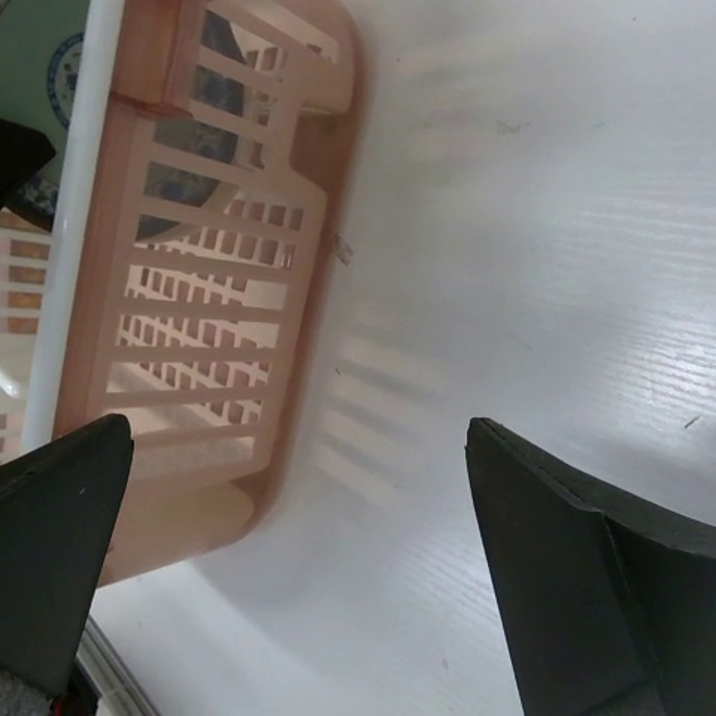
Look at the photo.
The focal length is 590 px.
The distance from the fingertips to the teal plate at pixel column 2, row 55 is 23 centimetres.
